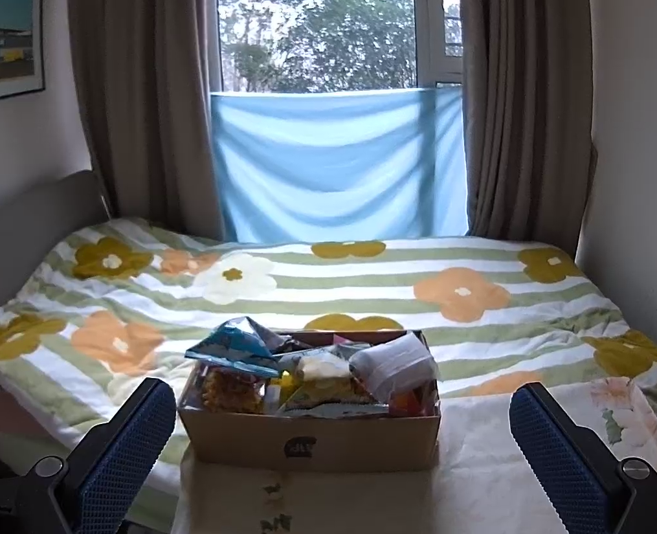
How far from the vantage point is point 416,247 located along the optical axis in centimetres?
143.3

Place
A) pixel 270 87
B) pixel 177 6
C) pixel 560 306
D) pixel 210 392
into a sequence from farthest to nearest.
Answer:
pixel 270 87 → pixel 177 6 → pixel 560 306 → pixel 210 392

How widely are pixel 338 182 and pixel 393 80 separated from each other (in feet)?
1.673

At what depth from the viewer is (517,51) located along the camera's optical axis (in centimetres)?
124.3

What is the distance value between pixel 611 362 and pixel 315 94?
4.786 ft

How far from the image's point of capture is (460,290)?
46.81 inches

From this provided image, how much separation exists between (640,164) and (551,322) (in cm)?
65.2

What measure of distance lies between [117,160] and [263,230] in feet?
2.475

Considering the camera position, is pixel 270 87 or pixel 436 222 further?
pixel 436 222

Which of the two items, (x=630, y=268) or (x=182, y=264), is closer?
(x=630, y=268)

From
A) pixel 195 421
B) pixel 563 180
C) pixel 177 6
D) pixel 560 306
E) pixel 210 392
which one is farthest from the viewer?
pixel 563 180

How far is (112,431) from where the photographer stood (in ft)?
0.275

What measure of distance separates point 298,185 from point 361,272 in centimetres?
61.7

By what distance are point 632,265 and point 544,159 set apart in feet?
1.862

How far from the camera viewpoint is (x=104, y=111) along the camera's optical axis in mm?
1431

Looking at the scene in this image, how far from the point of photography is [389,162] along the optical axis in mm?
1674

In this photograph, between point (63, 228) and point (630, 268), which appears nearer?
point (630, 268)

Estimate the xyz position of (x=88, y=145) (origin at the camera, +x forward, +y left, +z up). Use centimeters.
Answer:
(145.7, 105.3, 52.9)

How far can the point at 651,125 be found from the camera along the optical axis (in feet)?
2.970

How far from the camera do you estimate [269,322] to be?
43.50 inches

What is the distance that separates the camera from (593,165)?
1.310 meters

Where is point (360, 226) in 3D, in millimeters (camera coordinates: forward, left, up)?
(1798, -143, 185)

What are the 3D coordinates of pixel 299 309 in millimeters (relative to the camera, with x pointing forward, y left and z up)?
(1158, 85, -122)
